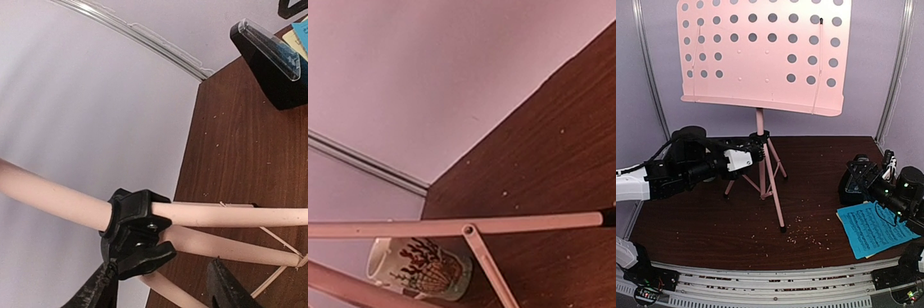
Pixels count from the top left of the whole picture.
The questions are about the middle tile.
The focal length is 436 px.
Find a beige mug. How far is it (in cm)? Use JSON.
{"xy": [421, 267], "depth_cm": 59.5}
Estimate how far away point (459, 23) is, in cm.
65.9
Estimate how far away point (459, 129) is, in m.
0.860
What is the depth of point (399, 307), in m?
0.331
